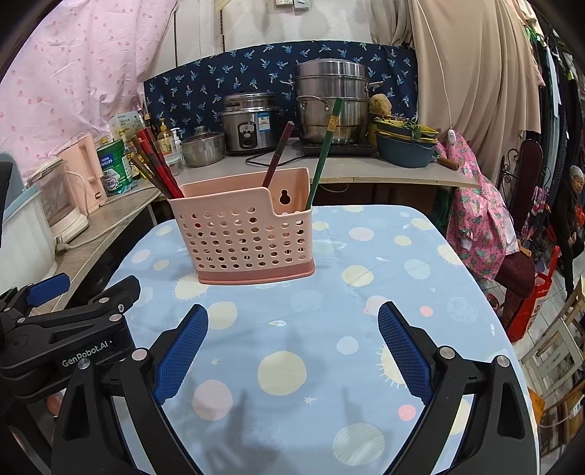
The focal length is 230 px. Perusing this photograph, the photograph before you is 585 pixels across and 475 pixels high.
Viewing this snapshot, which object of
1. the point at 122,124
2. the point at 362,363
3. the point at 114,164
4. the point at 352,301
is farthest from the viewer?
the point at 122,124

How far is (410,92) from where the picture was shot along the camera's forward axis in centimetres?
80.4

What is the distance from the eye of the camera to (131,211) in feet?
1.506

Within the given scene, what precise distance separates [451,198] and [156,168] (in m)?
0.947

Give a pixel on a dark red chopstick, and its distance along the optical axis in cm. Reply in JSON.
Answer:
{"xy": [277, 154], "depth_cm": 23.2}

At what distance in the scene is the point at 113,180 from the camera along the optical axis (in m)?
0.616

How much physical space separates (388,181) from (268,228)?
458 millimetres

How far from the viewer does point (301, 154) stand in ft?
2.661

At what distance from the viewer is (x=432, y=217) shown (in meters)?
0.810

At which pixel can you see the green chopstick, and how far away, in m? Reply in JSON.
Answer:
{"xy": [325, 149], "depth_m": 0.229}

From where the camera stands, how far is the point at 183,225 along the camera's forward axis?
280 mm

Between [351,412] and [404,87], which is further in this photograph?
[404,87]

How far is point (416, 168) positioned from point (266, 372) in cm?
76.9

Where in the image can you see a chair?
(519, 263)

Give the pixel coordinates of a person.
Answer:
(574, 216)

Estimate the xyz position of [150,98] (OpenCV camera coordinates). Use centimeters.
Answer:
(-79.1, -81.4, 86.2)

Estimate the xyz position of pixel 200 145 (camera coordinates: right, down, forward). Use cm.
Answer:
(-35.6, -38.0, 74.8)

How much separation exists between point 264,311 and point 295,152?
28.12 inches

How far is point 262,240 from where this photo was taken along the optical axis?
0.963 ft

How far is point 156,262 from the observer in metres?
0.386

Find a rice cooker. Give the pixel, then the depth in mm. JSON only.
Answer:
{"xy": [251, 124], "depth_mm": 763}

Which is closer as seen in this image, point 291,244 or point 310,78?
point 291,244
